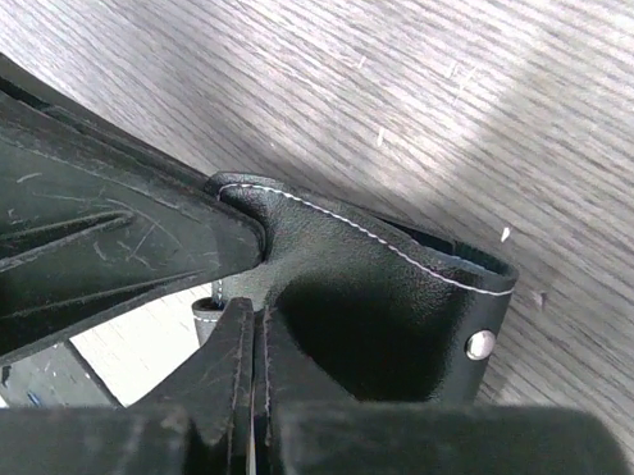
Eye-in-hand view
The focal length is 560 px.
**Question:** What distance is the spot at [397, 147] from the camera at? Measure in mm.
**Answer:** Looks like 127mm.

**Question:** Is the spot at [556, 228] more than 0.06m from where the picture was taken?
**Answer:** Yes.

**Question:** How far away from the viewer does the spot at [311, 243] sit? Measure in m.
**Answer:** Its depth is about 0.134m.

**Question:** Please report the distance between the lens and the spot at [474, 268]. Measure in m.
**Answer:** I'd estimate 0.115m.

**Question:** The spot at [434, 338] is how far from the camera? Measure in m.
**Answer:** That's 0.117m.

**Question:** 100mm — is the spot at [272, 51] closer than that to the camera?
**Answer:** No.

